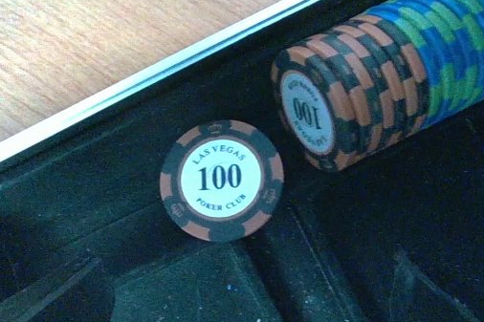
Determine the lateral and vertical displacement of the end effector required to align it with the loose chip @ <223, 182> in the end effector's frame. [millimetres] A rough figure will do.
9 left; 8 up
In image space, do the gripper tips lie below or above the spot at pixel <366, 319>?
above
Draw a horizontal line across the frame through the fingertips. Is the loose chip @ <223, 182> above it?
yes
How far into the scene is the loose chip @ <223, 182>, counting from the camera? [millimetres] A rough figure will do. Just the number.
119
